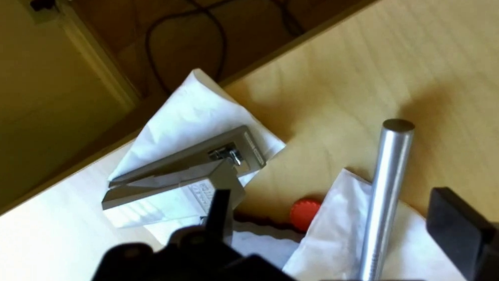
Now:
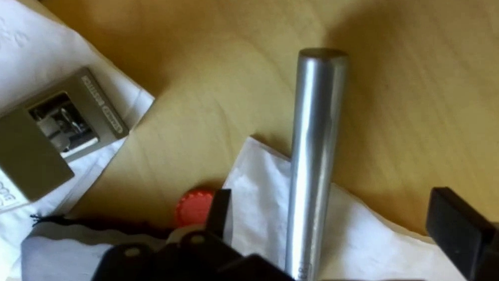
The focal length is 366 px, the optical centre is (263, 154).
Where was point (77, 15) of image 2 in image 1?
[242, 96]
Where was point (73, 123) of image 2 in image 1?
[236, 159]
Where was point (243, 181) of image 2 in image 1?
[339, 197]
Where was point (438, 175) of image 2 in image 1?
[475, 197]
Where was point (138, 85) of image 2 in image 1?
[275, 136]
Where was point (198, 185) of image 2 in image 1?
[306, 196]
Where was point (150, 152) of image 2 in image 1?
[278, 175]
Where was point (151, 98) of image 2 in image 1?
[283, 144]
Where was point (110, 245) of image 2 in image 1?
[251, 233]
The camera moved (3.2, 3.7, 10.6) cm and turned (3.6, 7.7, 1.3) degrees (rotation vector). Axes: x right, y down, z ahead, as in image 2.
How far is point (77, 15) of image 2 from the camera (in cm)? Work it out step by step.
Same point in image 1: (242, 96)
Lens distortion: small
Corrected for the turn = (242, 96) rotated by (-3.6, -7.7, -1.3) degrees = (191, 120)
Shift in x = 191 - 77 = 114 px
Pixels from centre = 191 - 263 = -72 px
Depth = (focal length * move right - pixels from centre * move ahead) / shift = (366 * 3.2 - (-72) * 10.6) / 114 = (1171.2 - (-763.2)) / 114 = 1934.4 / 114 = 17.0 cm
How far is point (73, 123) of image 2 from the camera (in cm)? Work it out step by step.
Same point in image 1: (236, 159)
Lens distortion: small
Corrected for the turn = (236, 159) rotated by (-3.6, -7.7, -1.3) degrees = (186, 184)
Shift in x = 186 - 73 = 113 px
Pixels from centre = 186 - 263 = -77 px
Depth = (focal length * move right - pixels from centre * move ahead) / shift = (366 * 3.2 - (-77) * 10.6) / 113 = (1171.2 - (-816.2)) / 113 = 1987.4 / 113 = 17.6 cm
